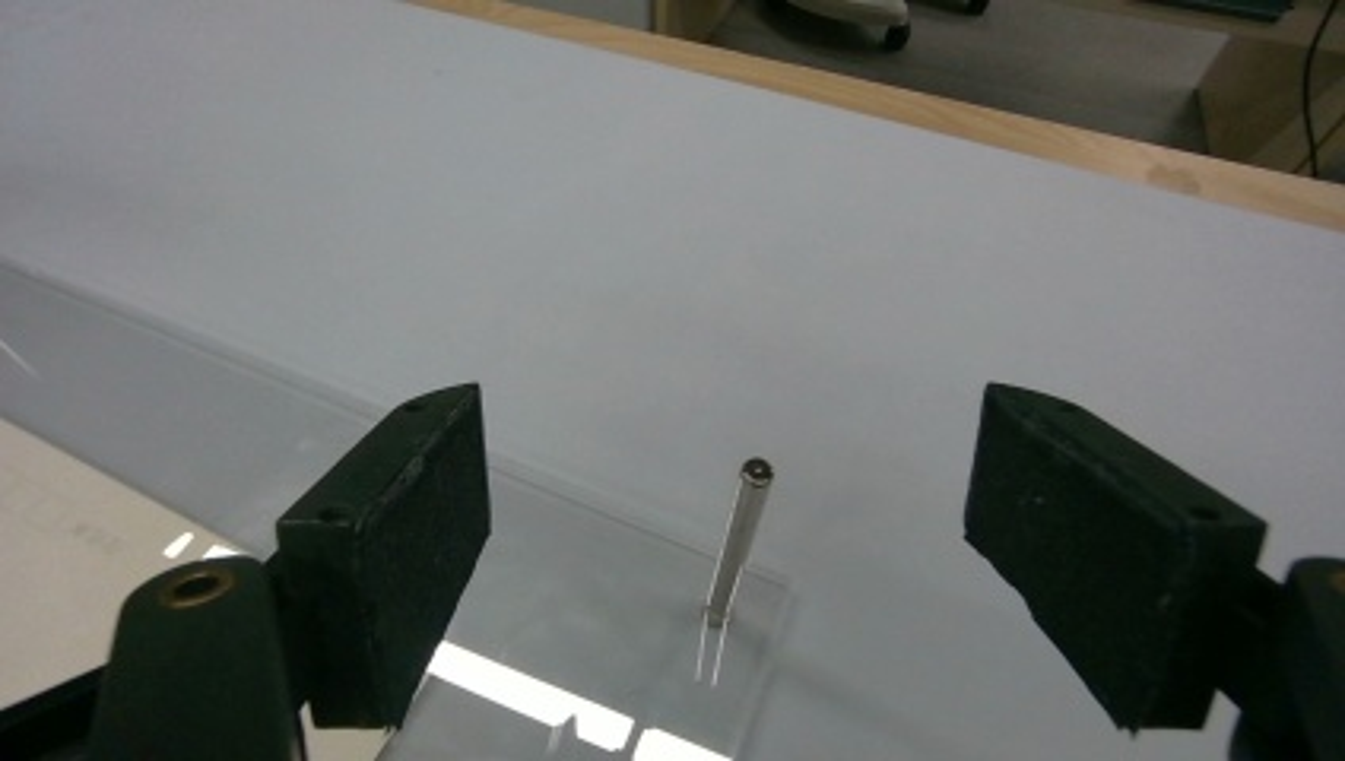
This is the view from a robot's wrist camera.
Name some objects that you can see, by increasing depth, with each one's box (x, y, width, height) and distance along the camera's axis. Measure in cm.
- metal peg: [704, 457, 70, 171]; 13.4 cm
- clear acrylic sheet: [0, 266, 787, 495]; 16.9 cm

